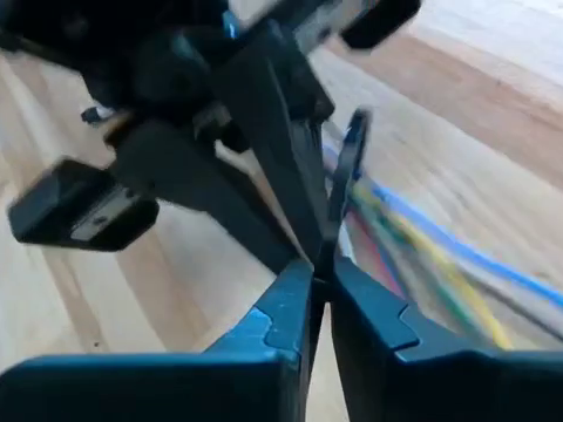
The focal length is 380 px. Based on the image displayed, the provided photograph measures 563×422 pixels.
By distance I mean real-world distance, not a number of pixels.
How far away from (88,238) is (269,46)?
0.12m

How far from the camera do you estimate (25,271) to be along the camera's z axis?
265 millimetres

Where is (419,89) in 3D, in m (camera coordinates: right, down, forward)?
(0.068, -0.060, 0.187)

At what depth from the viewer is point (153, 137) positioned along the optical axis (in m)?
0.12

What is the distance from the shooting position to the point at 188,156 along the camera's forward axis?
12.5 cm

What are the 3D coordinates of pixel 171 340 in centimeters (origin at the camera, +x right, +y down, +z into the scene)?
(-5.6, 6.6, 19.4)

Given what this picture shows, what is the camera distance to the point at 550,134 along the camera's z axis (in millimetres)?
154

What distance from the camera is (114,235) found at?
185 millimetres

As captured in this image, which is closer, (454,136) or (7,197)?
(454,136)

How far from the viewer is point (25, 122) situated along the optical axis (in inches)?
13.34

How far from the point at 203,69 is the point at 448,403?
10.9cm

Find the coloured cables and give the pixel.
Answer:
(450, 276)

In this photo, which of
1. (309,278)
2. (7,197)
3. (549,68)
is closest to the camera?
(309,278)

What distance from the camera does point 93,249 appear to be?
184 mm

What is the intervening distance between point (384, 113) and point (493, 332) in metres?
0.11

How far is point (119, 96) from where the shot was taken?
0.14 m

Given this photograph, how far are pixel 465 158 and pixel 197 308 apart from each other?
0.480 ft

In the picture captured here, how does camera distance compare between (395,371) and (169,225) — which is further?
(169,225)
